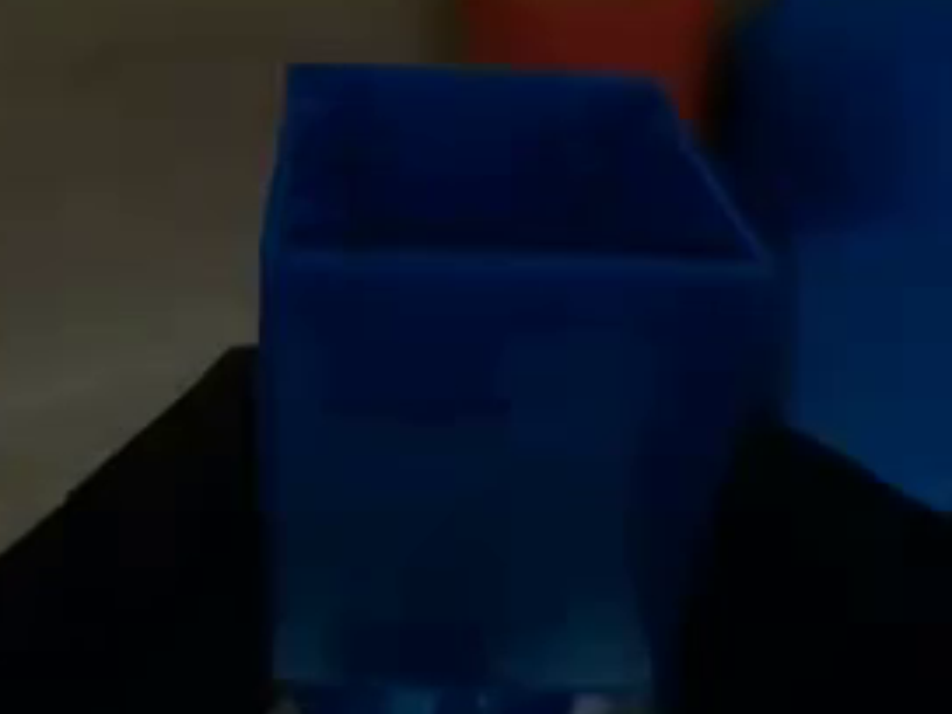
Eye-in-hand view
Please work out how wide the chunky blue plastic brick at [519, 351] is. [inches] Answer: Probably around 1.3in.
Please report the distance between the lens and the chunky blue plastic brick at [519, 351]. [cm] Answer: Roughly 7.3cm from the viewpoint.
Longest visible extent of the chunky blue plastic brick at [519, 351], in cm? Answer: 4.8cm, roughly.
